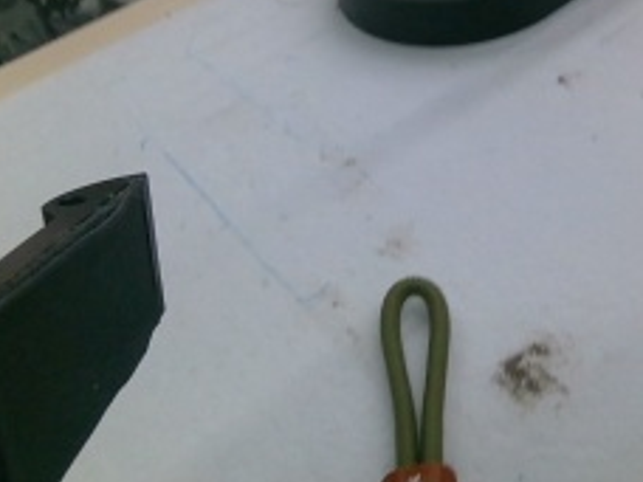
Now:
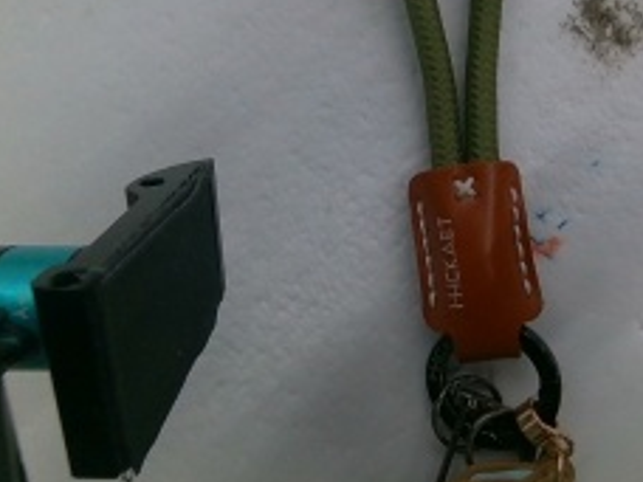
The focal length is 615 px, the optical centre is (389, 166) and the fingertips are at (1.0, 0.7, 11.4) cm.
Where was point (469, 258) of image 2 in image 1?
out of view
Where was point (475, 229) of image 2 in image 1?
out of view
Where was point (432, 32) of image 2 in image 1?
[399, 378]
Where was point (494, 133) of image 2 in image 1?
[440, 446]
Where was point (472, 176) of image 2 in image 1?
[420, 472]
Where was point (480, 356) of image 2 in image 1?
out of view
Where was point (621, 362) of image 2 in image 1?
out of view
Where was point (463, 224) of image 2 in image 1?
out of view
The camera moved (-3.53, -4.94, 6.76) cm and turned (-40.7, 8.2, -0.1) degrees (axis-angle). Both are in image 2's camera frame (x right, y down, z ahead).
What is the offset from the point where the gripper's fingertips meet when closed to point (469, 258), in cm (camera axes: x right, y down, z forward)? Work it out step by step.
Same point in image 1: out of view, so can't triangulate
Depth by eye ≈ 12.2 cm
Right of the camera = (x - centre x) · depth / focal length = (469 - 389) · 12.2 / 615 = 1.6 cm
Down from the camera = (y - centre y) · depth / focal length = (258 - 166) · 12.2 / 615 = 1.8 cm
From the fingertips = (right, down, depth) - fingertips = (1.6, 1.8, 12.2) - (1.0, 0.7, 11.4) = (0.6, 1.1, 0.8) cm
Between the fingers? maybe
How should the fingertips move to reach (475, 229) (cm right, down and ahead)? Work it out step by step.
Same point in image 1: out of view, so can't triangulate
Depth by eye ≈ 12.3 cm
Right of the camera = (x - centre x) · depth / focal length = (475 - 389) · 12.3 / 615 = 1.7 cm
Down from the camera = (y - centre y) · depth / focal length = (229 - 166) · 12.3 / 615 = 1.3 cm
From the fingertips = (right, down, depth) - fingertips = (1.7, 1.3, 12.3) - (1.0, 0.7, 11.4) = (0.7, 0.6, 0.9) cm
Between the fingers? maybe
